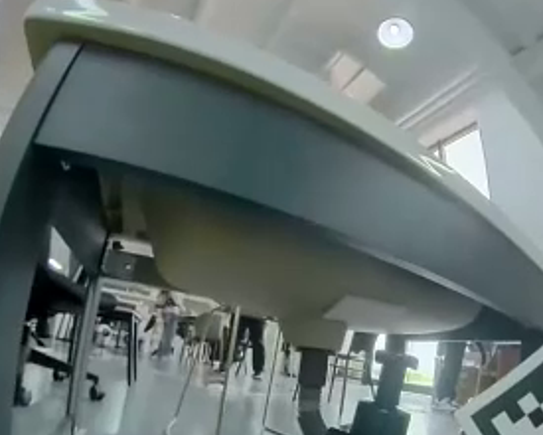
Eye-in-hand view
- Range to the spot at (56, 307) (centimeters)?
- 89.4 centimeters
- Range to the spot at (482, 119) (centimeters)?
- 424.8 centimeters
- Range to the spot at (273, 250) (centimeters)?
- 25.1 centimeters
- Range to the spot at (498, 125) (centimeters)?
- 395.1 centimeters
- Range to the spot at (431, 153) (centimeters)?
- 25.8 centimeters
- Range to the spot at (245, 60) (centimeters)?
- 19.4 centimeters
